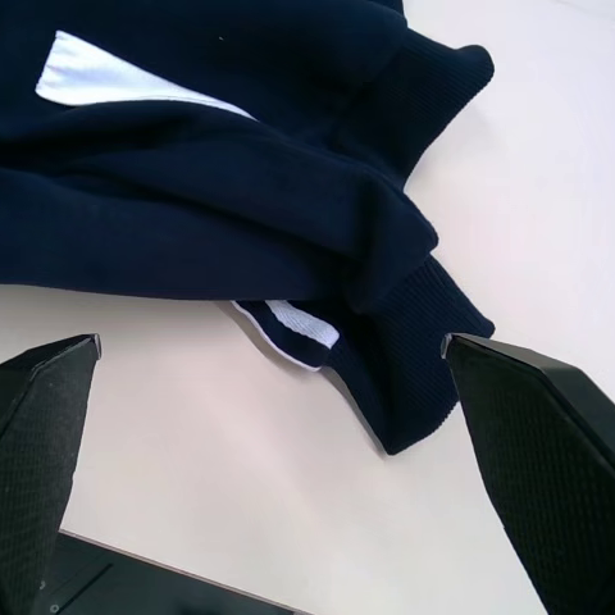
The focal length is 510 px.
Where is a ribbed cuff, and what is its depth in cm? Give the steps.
Pixel: (402, 109)
Edges: (378, 75), (444, 126)
Span in pixels = √((444 − 378)² + (126 − 75)²) = 83 px
True span ≈ 3.4 cm
Distance from the camera = focal length × true span ÷ span in pixels = 510 × 3.4 ÷ 83 = 20.9 cm
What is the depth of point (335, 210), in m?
0.165
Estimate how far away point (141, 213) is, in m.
0.158
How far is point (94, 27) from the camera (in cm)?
17.7
